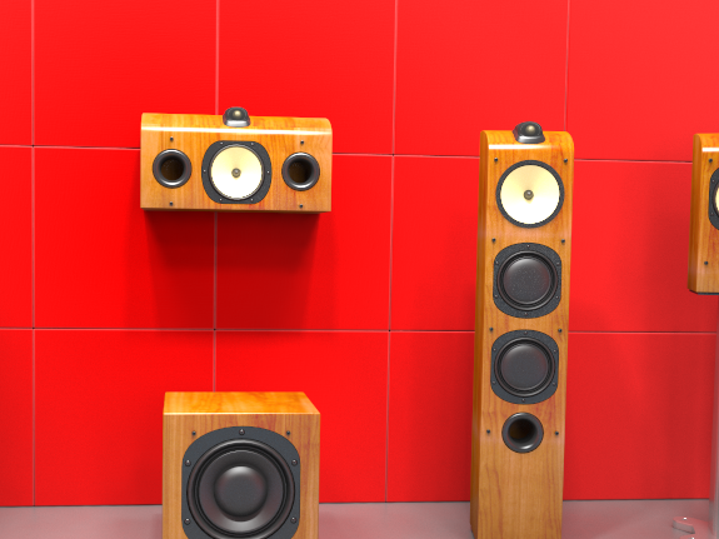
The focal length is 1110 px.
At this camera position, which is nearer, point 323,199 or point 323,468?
point 323,199

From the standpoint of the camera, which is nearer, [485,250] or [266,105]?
[485,250]

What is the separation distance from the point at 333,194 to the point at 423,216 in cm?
27

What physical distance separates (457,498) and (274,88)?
1289 mm

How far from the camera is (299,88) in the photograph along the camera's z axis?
10.2ft

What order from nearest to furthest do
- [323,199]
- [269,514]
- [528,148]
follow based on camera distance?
[269,514] → [528,148] → [323,199]

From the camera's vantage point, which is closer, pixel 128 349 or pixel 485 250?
pixel 485 250

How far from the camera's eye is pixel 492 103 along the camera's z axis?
10.5ft

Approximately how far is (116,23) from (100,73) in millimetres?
143

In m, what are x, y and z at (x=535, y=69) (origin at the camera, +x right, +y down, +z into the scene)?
(0.50, -0.57, 3.22)

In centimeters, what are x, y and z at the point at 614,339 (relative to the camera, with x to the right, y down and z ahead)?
(75, 21, 329)

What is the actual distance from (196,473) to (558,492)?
88 centimetres

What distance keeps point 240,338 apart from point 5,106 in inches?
35.4

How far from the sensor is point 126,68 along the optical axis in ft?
9.98

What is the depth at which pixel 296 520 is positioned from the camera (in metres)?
2.53

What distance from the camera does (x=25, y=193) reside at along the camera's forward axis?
301cm

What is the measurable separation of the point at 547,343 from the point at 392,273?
2.05 feet

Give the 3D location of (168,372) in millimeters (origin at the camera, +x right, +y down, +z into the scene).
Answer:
(-537, 288, 3083)

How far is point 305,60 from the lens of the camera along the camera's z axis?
3.12 metres

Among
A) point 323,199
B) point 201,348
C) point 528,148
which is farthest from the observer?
point 201,348

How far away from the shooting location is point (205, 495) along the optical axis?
2.50m

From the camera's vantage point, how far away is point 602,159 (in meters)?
3.27

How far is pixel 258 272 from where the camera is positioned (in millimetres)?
3116
